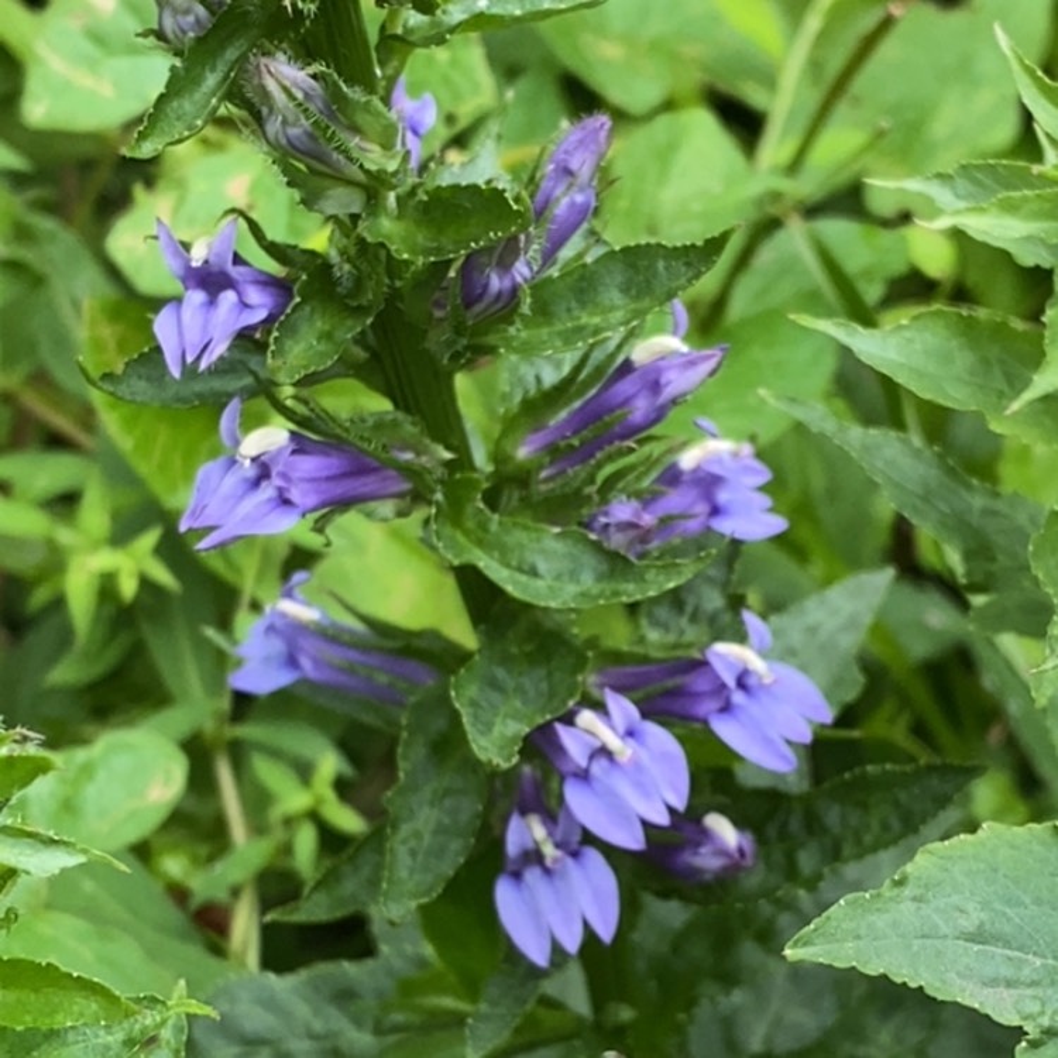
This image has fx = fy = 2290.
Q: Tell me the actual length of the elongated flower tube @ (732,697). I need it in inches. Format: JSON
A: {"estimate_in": 1.0}
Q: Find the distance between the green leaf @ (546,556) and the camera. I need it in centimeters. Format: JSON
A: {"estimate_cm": 22.8}
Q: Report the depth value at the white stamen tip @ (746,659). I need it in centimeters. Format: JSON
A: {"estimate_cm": 24.3}
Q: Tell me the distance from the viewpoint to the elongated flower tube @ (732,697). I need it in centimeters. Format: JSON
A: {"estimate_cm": 24.5}
